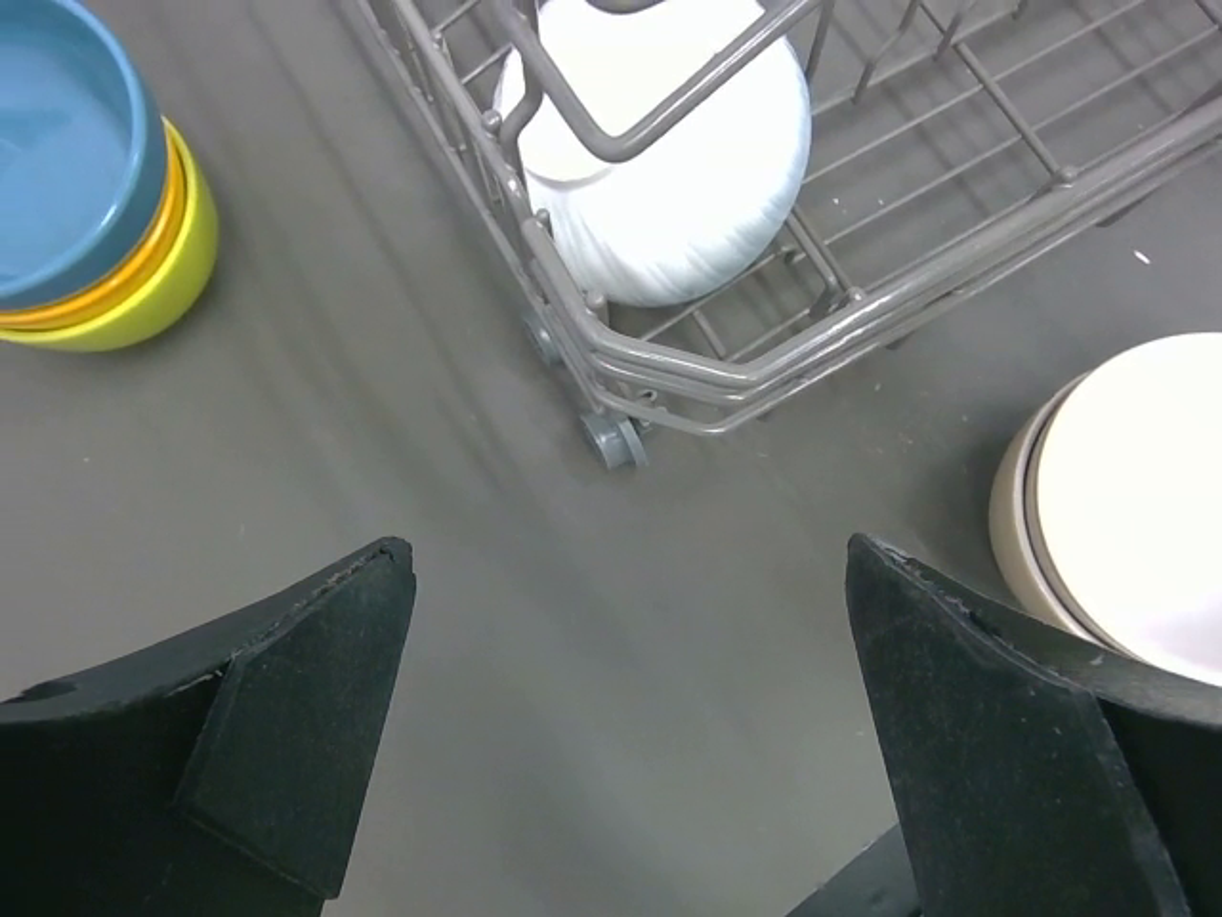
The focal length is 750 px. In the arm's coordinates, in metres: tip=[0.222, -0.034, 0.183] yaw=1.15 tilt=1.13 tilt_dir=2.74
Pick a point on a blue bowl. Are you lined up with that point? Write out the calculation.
Blue bowl: pixel (83, 138)
Spot straight below the gripper: (649, 609)
Offset right in the picture ≈ -0.212 m
Offset up in the picture ≈ 0.172 m
Picture right, in the arm's axes = (cos(yaw), sin(yaw)) = (cos(1.15), sin(1.15)) = (0.408, 0.913)
Picture up, in the arm's axes = (-sin(yaw), cos(yaw)) = (-0.913, 0.408)
Move = offset right · picture right + offset up · picture up = -0.212 · (0.408, 0.913) + 0.172 · (-0.913, 0.408) = (-0.244, -0.123) m
Target = tip + move = (0.222, -0.034) + (-0.244, -0.123) = (-0.022, -0.157) m
Distance to move = √((-0.244)² + (-0.123)²) = 0.273 m
Lined up (within 0.02 m)? 0.273 ≥ 0.02, so no
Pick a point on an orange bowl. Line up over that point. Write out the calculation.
Orange bowl: pixel (96, 300)
Spot straight below the gripper: (649, 609)
Offset right in the picture ≈ -0.198 m
Offset up in the picture ≈ 0.107 m
Picture right, in the arm's axes = (cos(yaw), sin(yaw)) = (cos(1.15), sin(1.15)) = (0.408, 0.913)
Picture up, in the arm's axes = (-sin(yaw), cos(yaw)) = (-0.913, 0.408)
Move = offset right · picture right + offset up · picture up = -0.198 · (0.408, 0.913) + 0.107 · (-0.913, 0.408) = (-0.178, -0.137) m
Target = tip + move = (0.222, -0.034) + (-0.178, -0.137) = (0.044, -0.171) m
Distance to move = √((-0.178)² + (-0.137)²) = 0.225 m
Lined up already (within 0.02 m)? 0.225 ≥ 0.02, so no
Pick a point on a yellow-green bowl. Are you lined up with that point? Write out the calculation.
Yellow-green bowl: pixel (172, 291)
Spot straight below the gripper: (649, 609)
Offset right in the picture ≈ -0.187 m
Offset up in the picture ≈ 0.122 m
Picture right, in the arm's axes = (cos(yaw), sin(yaw)) = (cos(1.15), sin(1.15)) = (0.408, 0.913)
Picture up, in the arm's axes = (-sin(yaw), cos(yaw)) = (-0.913, 0.408)
Move = offset right · picture right + offset up · picture up = -0.187 · (0.408, 0.913) + 0.122 · (-0.913, 0.408) = (-0.188, -0.121) m
Target = tip + move = (0.222, -0.034) + (-0.188, -0.121) = (0.034, -0.155) m
Distance to move = √((-0.188)² + (-0.121)²) = 0.224 m
Lined up (within 0.02 m)? 0.224 ≥ 0.02, so no
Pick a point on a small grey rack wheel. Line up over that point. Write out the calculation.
Small grey rack wheel: pixel (613, 438)
Spot straight below the gripper: (649, 609)
Offset right in the picture ≈ -0.012 m
Offset up in the picture ≈ 0.065 m
Picture right, in the arm's axes = (cos(yaw), sin(yaw)) = (cos(1.15), sin(1.15)) = (0.408, 0.913)
Picture up, in the arm's axes = (-sin(yaw), cos(yaw)) = (-0.913, 0.408)
Move = offset right · picture right + offset up · picture up = -0.012 · (0.408, 0.913) + 0.065 · (-0.913, 0.408) = (-0.064, 0.016) m
Target = tip + move = (0.222, -0.034) + (-0.064, 0.016) = (0.158, -0.018) m
Distance to move = √((-0.064)² + 0.016²) = 0.066 m
Lined up already (within 0.02 m)? 0.066 ≥ 0.02, so no
